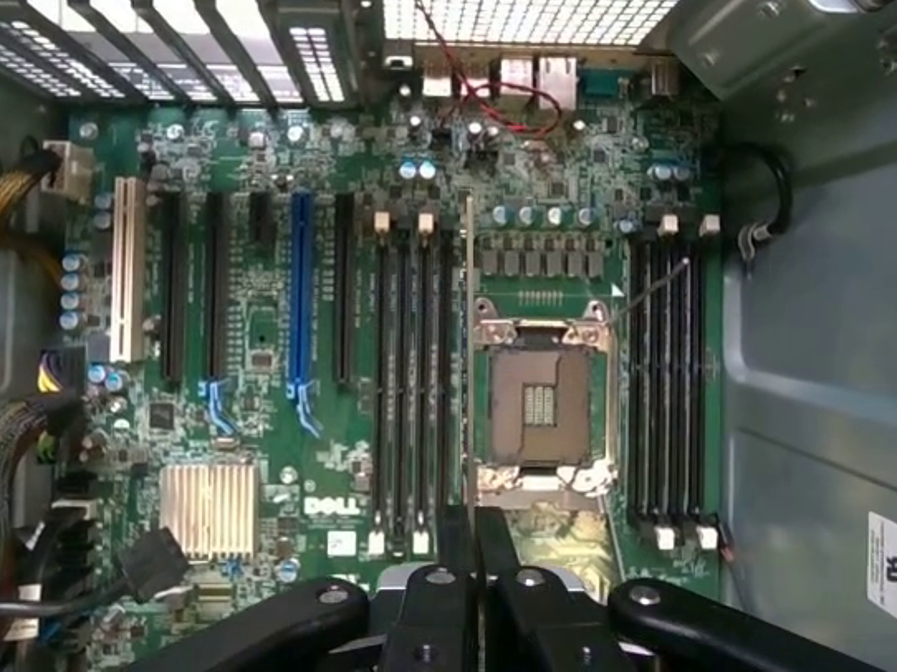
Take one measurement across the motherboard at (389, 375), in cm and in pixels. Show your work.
Real size ≈ 30.3 cm
Edge pixels: (88, 389), (718, 360)
Size in the image = sqrt((718 - 88)^2 + (389 - 360)^2) = 631 px
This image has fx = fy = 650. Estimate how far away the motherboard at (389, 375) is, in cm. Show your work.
Depth = focal length * real size / size in the image = 650 * 30.3 / 631 = 31.2 cm
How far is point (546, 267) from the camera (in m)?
0.316
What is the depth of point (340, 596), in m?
0.093
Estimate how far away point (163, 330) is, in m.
0.307
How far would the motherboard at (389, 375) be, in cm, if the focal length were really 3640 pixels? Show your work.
Depth = focal length * real size / size in the image = 3640 * 30.3 / 631 = 174.8 cm
